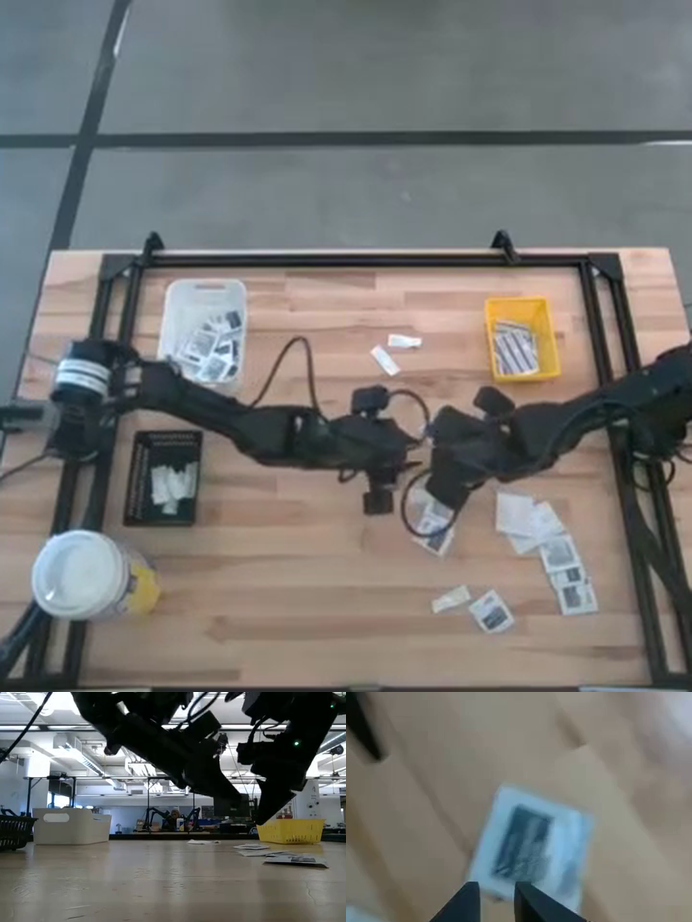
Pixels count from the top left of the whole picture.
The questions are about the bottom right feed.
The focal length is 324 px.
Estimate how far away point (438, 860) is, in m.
0.151
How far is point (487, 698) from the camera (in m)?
0.167
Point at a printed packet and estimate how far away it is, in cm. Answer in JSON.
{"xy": [540, 851], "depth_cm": 15.7}
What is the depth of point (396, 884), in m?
0.147
